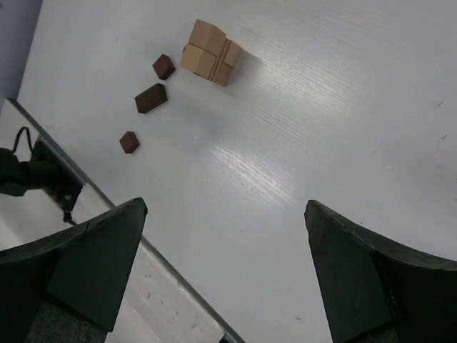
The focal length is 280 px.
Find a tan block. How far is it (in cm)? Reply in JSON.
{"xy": [207, 37], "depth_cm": 34.1}
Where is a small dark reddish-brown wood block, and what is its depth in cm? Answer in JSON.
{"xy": [129, 141], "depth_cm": 50.1}
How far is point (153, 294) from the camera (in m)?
0.49
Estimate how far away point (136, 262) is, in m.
0.51
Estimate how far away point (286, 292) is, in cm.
37.7
